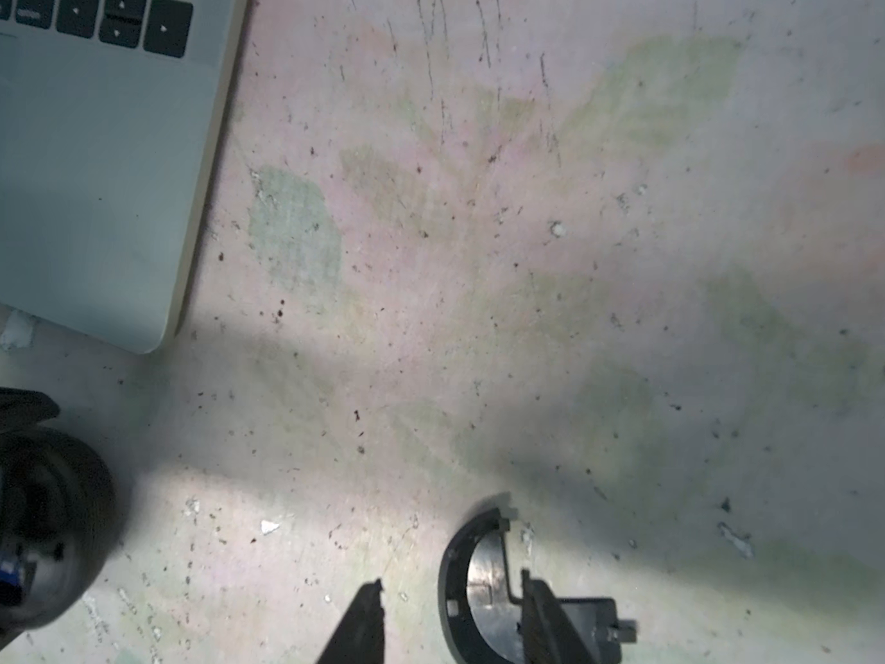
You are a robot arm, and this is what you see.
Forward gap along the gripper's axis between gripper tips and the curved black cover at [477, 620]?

The gripper's remaining advance to be level with the curved black cover at [477, 620] is 2.7 cm.

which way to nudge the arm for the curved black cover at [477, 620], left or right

To bring the tool in line with the curved black cover at [477, 620], nudge it right.

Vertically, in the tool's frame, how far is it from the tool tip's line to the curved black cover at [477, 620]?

In the gripper's frame, the curved black cover at [477, 620]'s up/down displacement from the approach line is 4.7 cm down.

